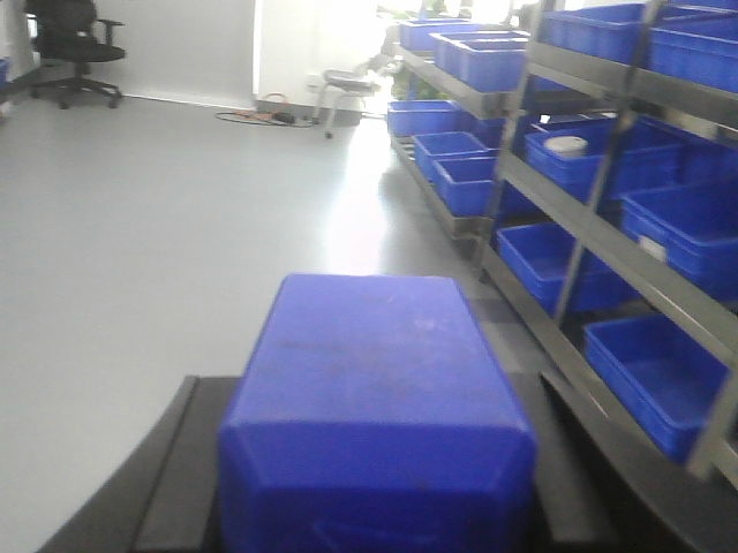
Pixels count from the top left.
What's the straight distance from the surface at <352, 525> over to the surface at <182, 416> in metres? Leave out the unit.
0.04
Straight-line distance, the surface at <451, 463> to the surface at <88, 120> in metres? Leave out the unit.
4.14
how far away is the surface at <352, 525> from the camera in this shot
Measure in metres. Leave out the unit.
0.07
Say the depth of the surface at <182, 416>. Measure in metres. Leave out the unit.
0.09
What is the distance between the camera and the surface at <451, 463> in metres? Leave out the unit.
0.07
